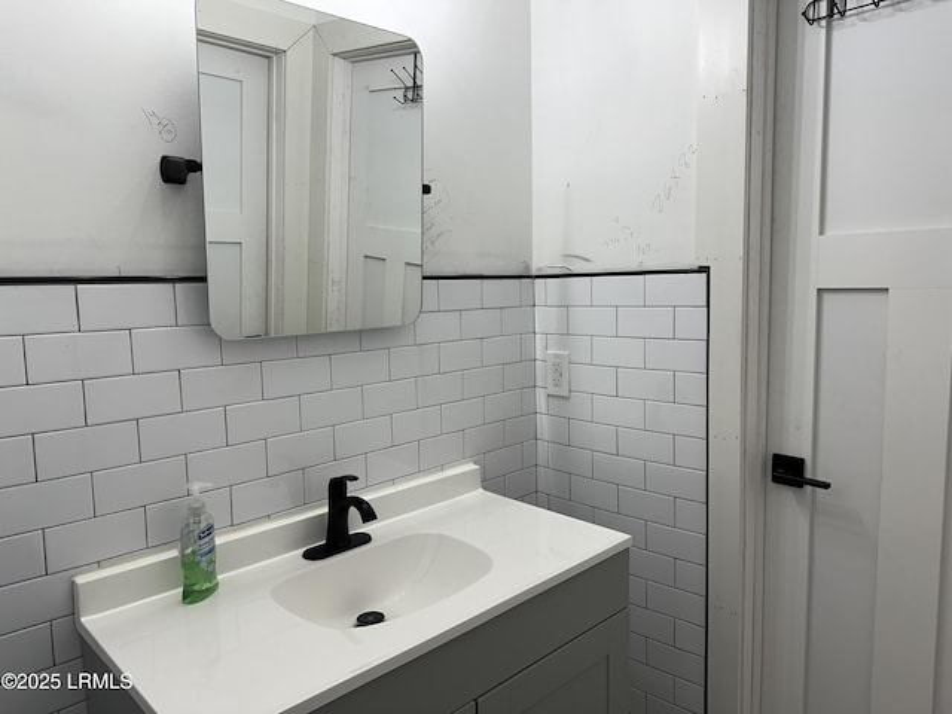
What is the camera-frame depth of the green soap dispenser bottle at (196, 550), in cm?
122.2
